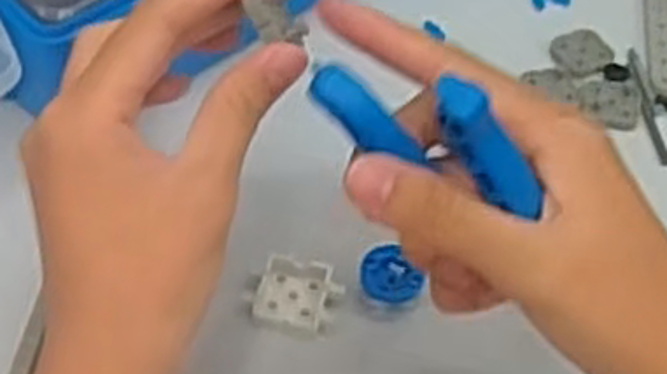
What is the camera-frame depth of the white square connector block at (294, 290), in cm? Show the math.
Opposite edges: (246, 296), (344, 296)
True span across the line of sight ≈ 3.7 cm
Span in pixels = 344 - 246 = 98 px
Focal length ≈ 1170 px
Depth = focal length × true span / span in pixels = 1170 × 3.7 / 98 = 44.2 cm
